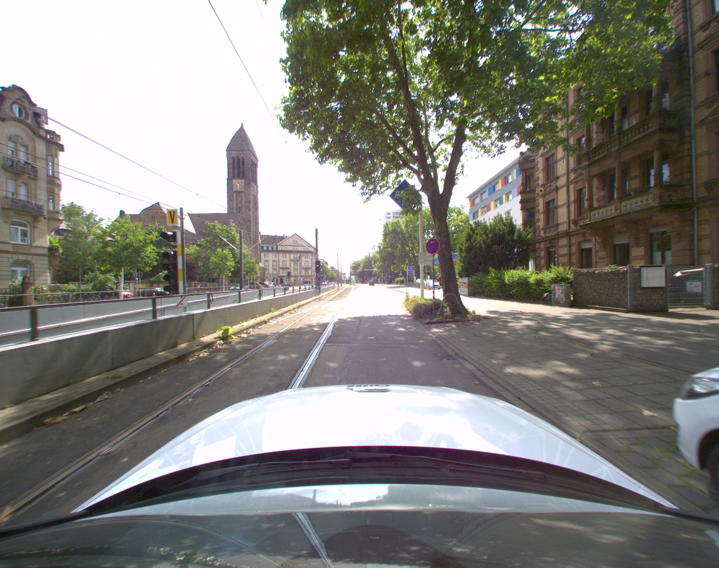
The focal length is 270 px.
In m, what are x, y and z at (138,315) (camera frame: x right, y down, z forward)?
(-12.33, 1.80, 14.66)

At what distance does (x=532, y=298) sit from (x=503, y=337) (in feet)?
33.6

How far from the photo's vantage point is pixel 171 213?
671 cm

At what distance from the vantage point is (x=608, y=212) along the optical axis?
1527 centimetres

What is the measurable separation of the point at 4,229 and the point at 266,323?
31.6 meters

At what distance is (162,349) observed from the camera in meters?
5.45

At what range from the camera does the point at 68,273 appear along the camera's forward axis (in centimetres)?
4546

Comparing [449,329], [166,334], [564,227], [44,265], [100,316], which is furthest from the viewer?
[44,265]

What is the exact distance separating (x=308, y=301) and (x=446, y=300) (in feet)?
35.4

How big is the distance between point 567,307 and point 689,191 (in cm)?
803

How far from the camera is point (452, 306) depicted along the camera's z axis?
1045 cm

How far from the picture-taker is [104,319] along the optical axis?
12.7m

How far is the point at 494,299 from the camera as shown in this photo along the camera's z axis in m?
17.3

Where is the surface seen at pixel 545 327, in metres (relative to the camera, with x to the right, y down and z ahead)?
(5.06, 1.24, 7.52)

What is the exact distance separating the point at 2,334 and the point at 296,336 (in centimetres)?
1054

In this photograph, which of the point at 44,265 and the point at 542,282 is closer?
the point at 542,282

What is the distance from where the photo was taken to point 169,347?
19.1 feet

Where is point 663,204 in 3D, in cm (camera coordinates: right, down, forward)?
(1384, -357, 1245)

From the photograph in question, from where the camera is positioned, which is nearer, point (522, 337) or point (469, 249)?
point (522, 337)

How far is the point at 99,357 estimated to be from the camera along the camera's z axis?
4.11 meters

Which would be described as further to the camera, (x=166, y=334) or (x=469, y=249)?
(x=469, y=249)

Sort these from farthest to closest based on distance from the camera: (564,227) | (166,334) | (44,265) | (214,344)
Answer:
(44,265) > (564,227) > (214,344) > (166,334)

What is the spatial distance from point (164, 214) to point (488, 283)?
18832 mm
